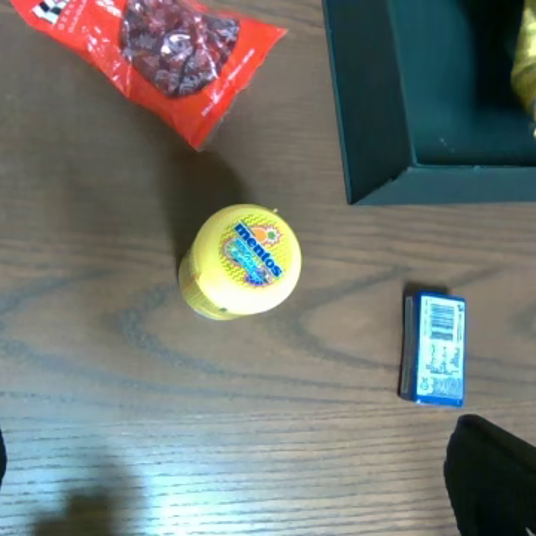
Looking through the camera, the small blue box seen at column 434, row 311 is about 33.5 cm away.
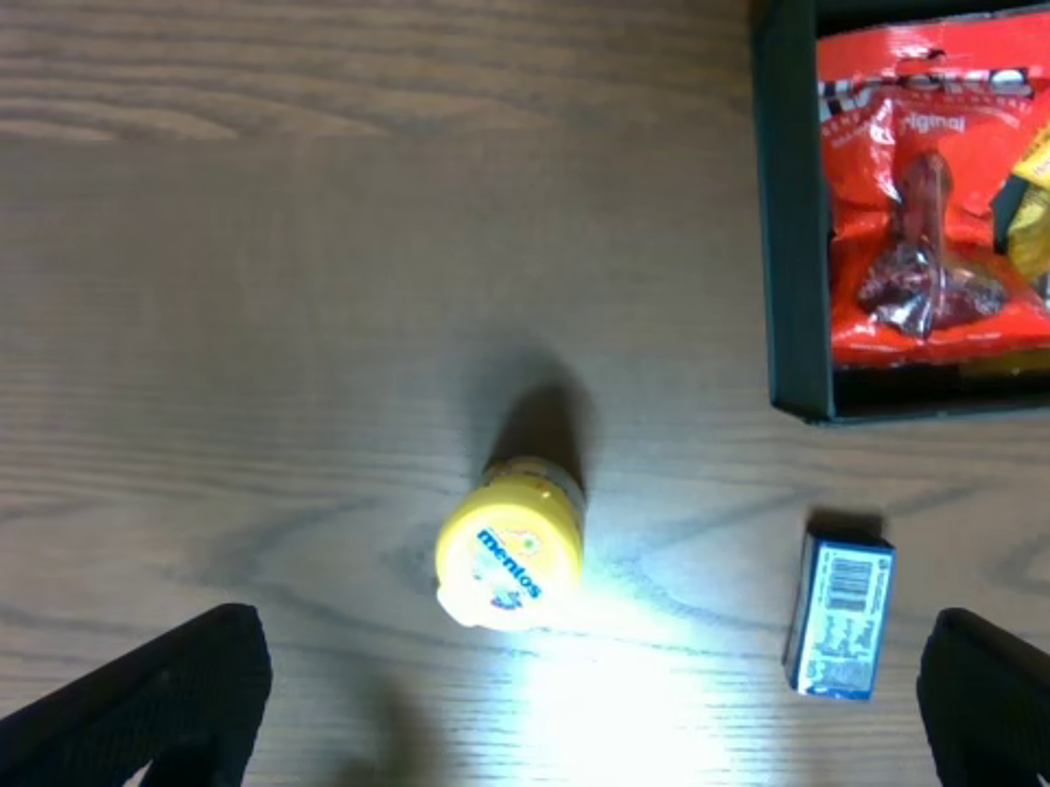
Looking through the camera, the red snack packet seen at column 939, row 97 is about 28.7 cm away.
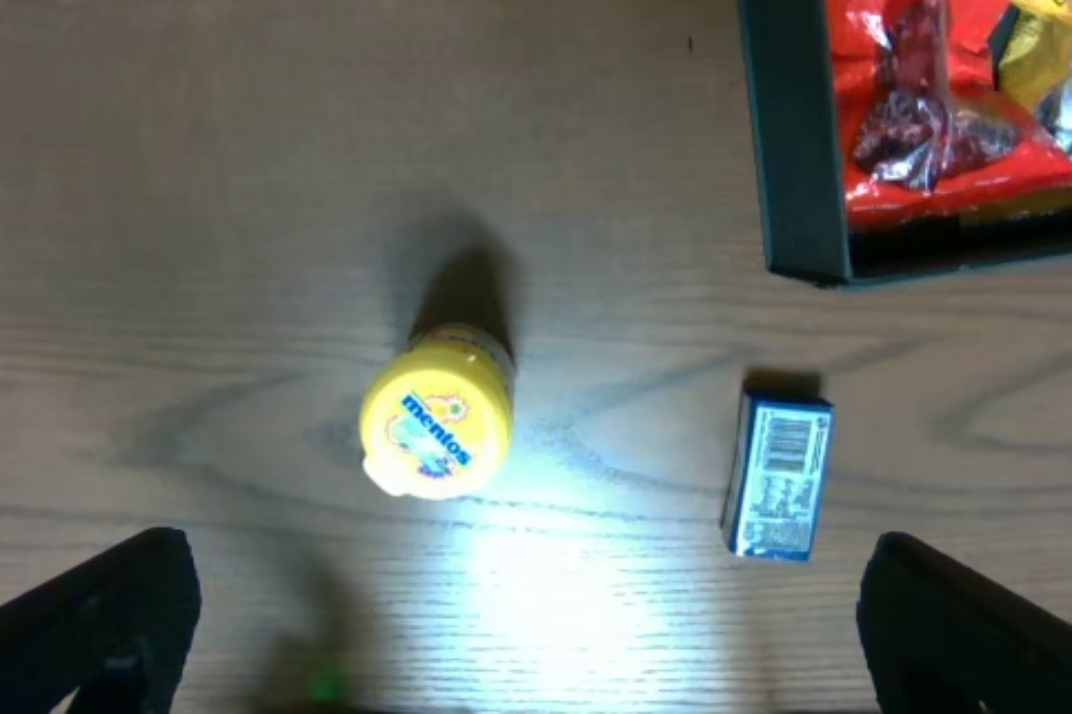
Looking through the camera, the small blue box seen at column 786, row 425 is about 33.1 cm away.
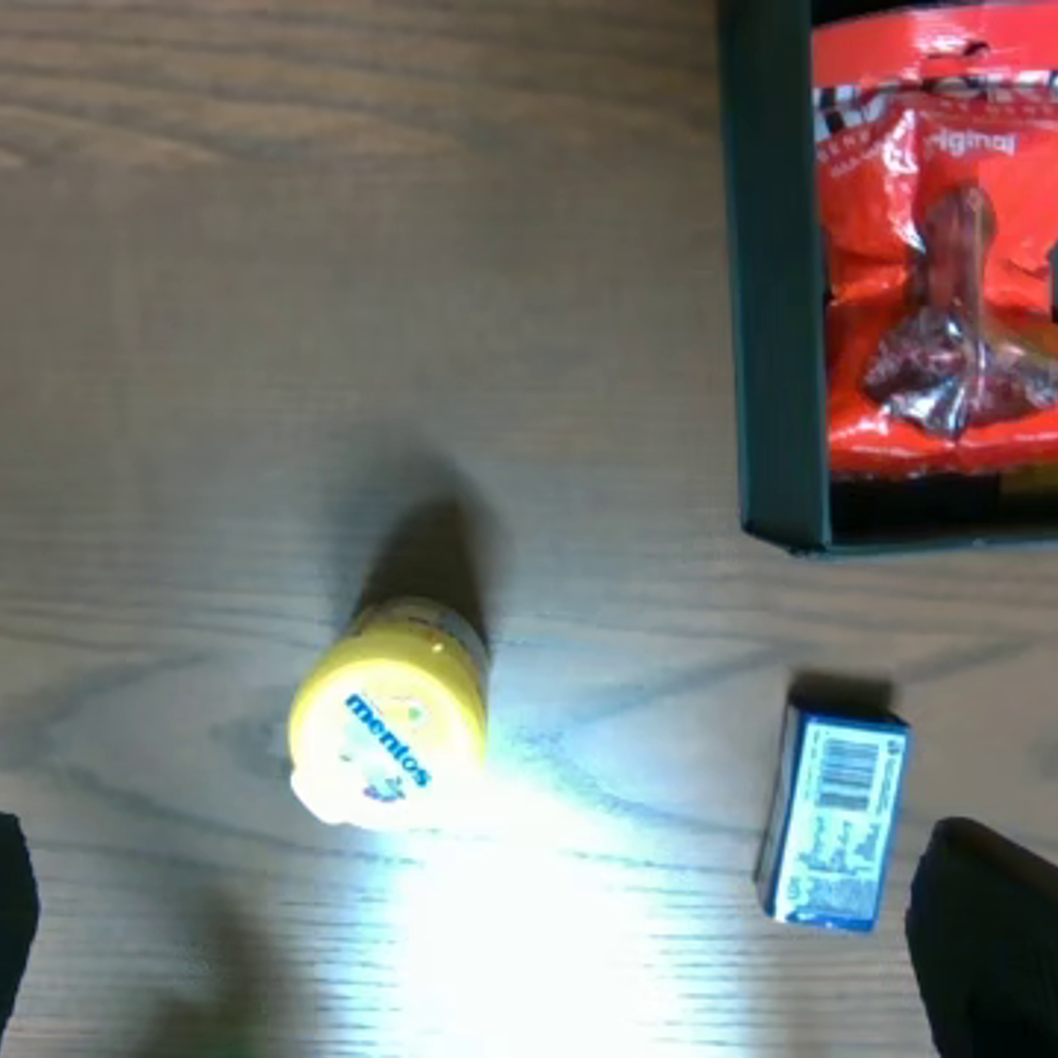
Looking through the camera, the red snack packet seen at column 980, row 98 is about 28.2 cm away.
